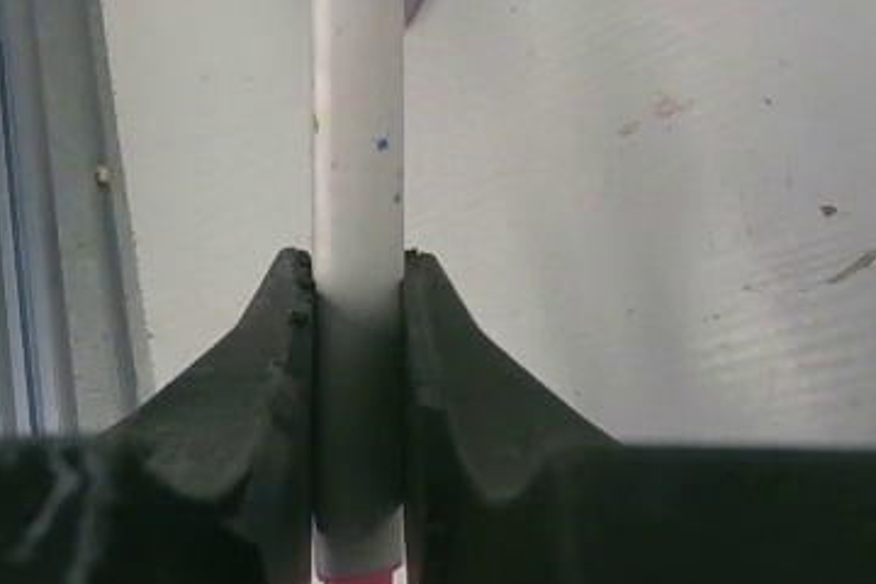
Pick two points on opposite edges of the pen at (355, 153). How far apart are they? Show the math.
Physical size ≈ 1.2 cm
Edges: (313, 154), (401, 153)
Apparent size = sqrt((401 - 313)^2 + (154 - 153)^2) = 88 px
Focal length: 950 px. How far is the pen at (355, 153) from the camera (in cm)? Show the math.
Depth = focal length * physical size / apparent size = 950 * 1.2 / 88 = 13.0 cm
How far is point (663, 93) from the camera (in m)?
0.28
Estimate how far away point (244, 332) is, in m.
0.11
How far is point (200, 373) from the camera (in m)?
0.10
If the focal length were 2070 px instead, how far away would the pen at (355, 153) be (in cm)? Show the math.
Depth = focal length * physical size / apparent size = 2070 * 1.2 / 88 = 28.2 cm
